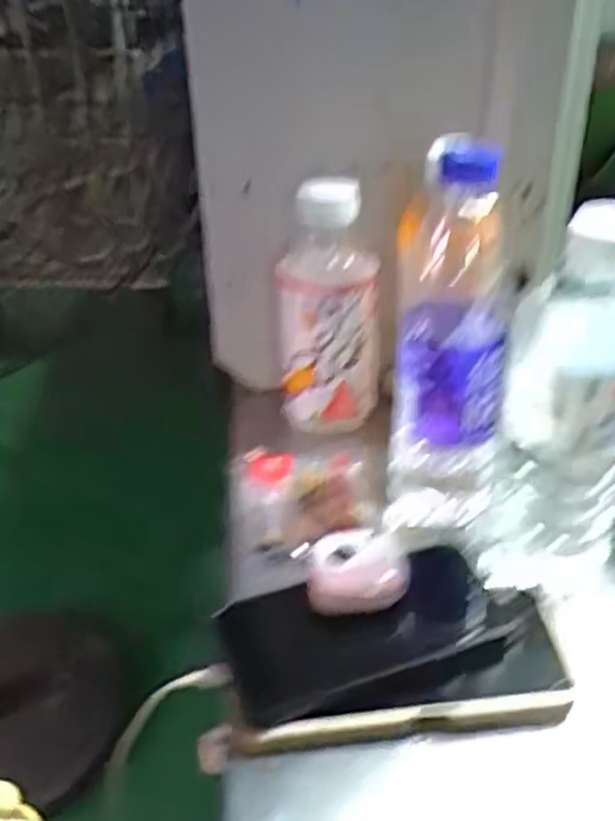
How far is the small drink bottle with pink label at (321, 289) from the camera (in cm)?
54.2
